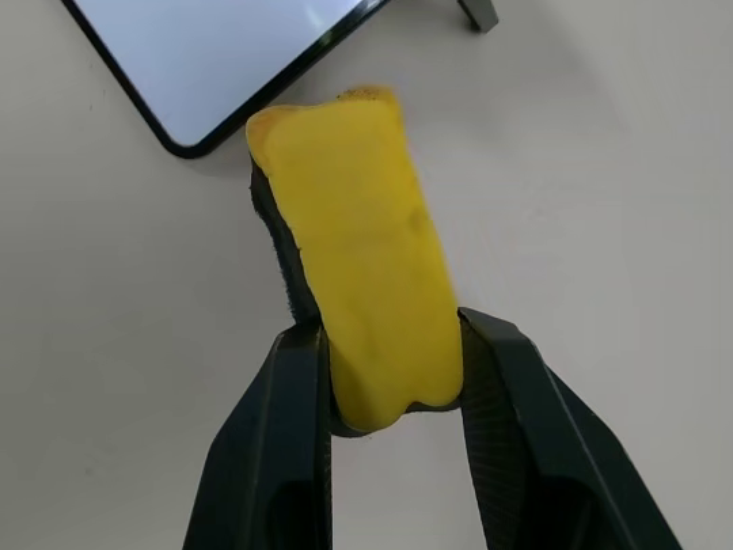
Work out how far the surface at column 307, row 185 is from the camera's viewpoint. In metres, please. Approximately 0.093 m.
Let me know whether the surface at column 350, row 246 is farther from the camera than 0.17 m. No.
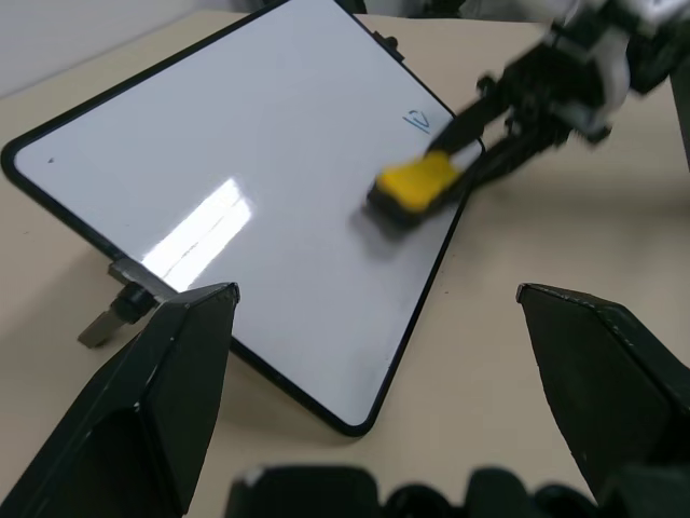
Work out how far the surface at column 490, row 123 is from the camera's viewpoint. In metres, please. Approximately 0.278 m.
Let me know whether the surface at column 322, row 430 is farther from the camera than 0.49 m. No.
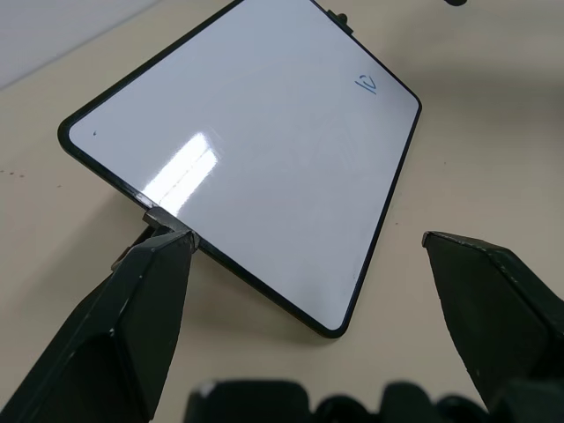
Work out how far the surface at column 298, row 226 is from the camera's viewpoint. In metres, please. Approximately 0.236 m.
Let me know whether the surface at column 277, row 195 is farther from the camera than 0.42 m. No.
